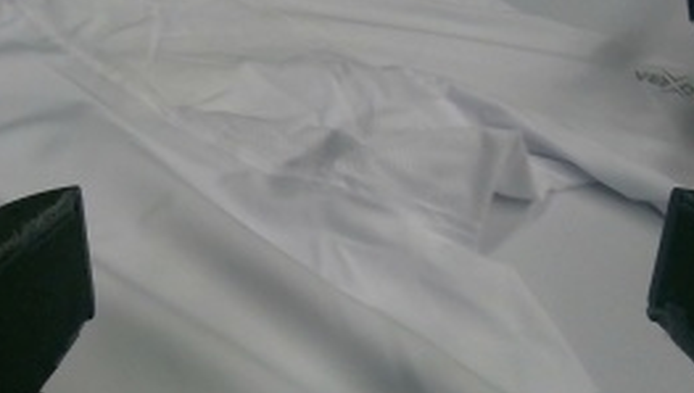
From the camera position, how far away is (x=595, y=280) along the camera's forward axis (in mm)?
238

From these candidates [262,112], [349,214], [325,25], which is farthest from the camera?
[325,25]

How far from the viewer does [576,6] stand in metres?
0.432

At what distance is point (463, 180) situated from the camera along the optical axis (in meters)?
0.255

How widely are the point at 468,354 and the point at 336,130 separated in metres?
0.119

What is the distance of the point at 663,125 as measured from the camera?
0.335 meters

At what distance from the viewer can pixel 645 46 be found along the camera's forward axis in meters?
0.404

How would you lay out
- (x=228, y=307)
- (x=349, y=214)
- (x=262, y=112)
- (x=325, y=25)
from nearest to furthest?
(x=228, y=307) → (x=349, y=214) → (x=262, y=112) → (x=325, y=25)

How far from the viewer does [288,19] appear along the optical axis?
1.103 ft

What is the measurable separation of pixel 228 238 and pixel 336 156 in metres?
0.068

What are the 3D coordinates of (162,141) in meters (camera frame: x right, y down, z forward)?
(-0.080, -0.024, 0.244)

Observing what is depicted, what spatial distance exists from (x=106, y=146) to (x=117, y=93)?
0.036 meters

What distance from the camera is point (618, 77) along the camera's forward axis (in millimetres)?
364

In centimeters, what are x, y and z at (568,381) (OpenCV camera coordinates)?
(7.5, 6.3, 20.2)

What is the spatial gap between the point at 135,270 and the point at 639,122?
284 millimetres

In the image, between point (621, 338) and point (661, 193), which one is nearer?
point (621, 338)

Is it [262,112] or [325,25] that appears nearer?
[262,112]

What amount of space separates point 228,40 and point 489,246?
6.94 inches

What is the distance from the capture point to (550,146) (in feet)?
0.948

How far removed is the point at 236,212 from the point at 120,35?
0.135 meters

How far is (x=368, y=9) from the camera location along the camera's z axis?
14.39 inches

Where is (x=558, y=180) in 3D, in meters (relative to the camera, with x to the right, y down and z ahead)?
(0.100, -0.008, 0.279)

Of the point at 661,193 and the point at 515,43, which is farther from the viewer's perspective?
the point at 515,43
